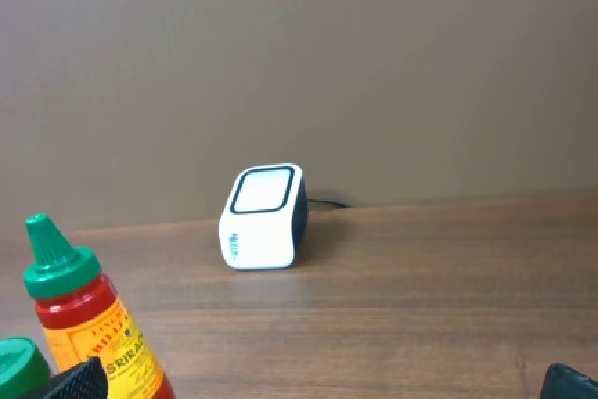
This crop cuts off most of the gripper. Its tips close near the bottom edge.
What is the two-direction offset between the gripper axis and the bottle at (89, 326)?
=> left by 13.9 cm, down by 9.5 cm
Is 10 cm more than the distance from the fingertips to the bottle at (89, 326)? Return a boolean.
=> false
